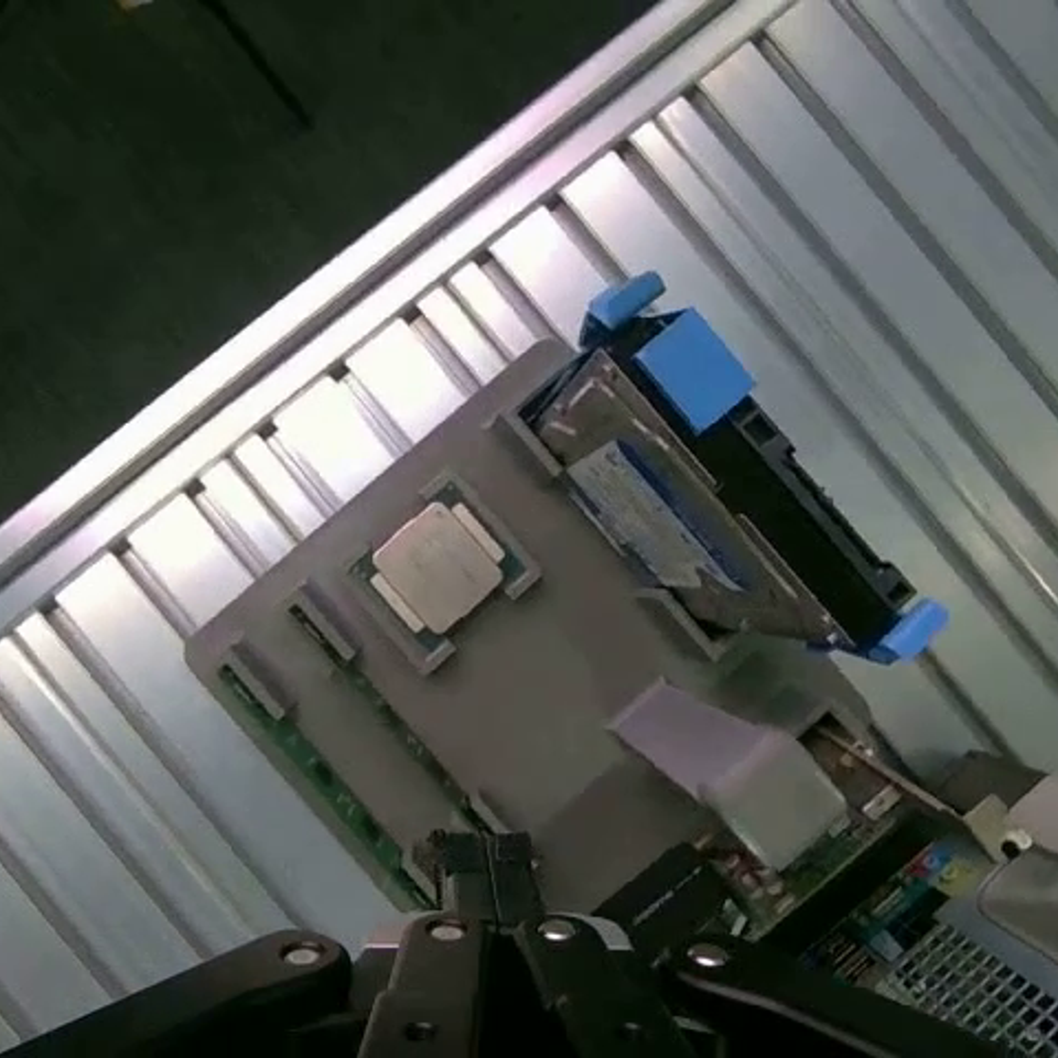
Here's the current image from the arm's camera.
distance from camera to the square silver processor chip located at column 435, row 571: 35.0 centimetres.
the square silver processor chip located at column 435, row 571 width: 4.9 centimetres.
